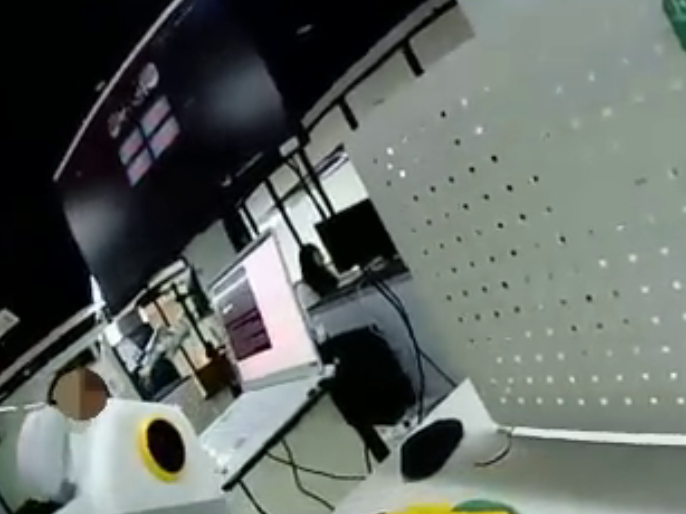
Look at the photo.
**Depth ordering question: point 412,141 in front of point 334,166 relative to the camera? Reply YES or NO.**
YES

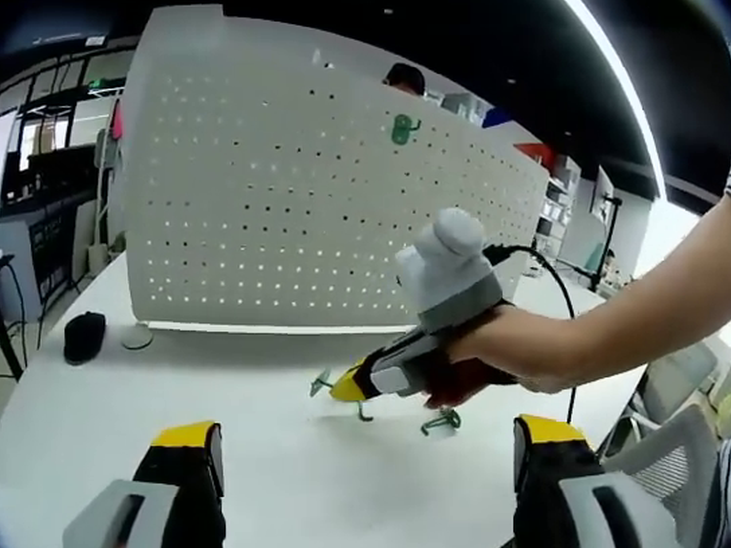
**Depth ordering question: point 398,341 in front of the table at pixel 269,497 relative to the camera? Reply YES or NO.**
NO

